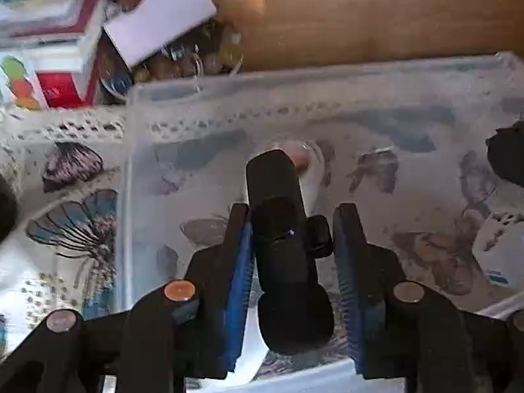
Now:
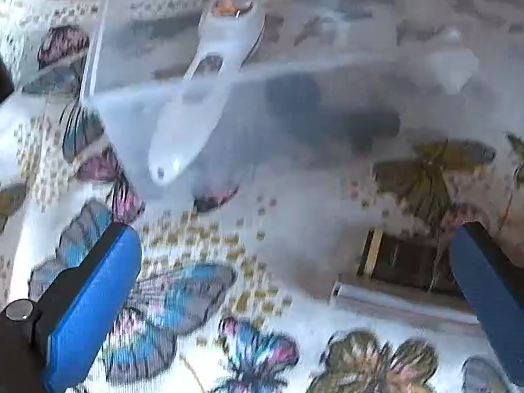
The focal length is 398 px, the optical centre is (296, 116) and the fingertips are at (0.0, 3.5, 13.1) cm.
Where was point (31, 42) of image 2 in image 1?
[34, 156]
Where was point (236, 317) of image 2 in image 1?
out of view
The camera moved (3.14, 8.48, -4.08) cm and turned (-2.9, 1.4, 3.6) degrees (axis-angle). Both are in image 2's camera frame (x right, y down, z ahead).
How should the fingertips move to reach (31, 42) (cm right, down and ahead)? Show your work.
Match in image 1: (34, 156)
Lens distortion: too large to triangulate
Depth ≈ 26.0 cm
Right of the camera ≈ -21.0 cm
Down from the camera ≈ -5.9 cm
Offset = (right, down, depth) - fingertips = (-21.0, -5.9, 26.0) - (0.0, 3.5, 13.1) = (-21.0, -9.4, 12.9) cm
Is that point where the fingertips would close? no
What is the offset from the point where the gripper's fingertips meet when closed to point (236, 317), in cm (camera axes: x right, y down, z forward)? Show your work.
Match in image 1: out of view, so can't triangulate
Depth ≈ 14.5 cm
Right of the camera ≈ -2.4 cm
Down from the camera ≈ 8.1 cm
Offset = (right, down, depth) - fingertips = (-2.4, 8.1, 14.5) - (0.0, 3.5, 13.1) = (-2.4, 4.6, 1.4) cm
Is that point where the fingertips would close? no
